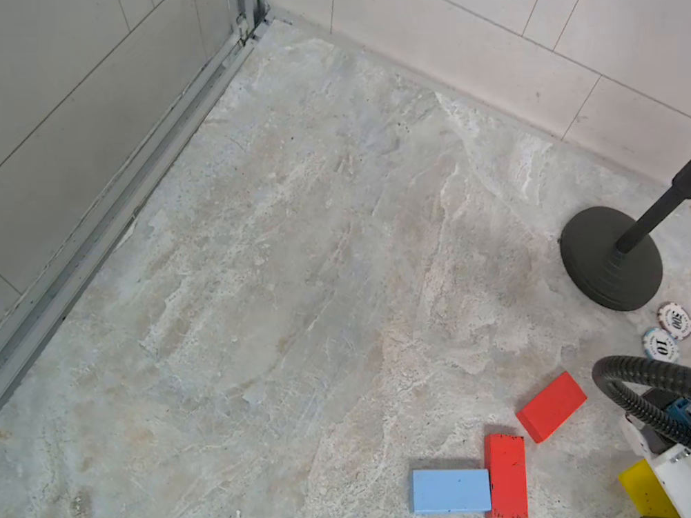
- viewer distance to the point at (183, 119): 488mm.
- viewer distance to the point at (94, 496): 318mm.
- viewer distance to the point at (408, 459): 334mm.
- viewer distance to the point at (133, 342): 370mm.
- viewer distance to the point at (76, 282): 392mm.
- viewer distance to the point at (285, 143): 473mm.
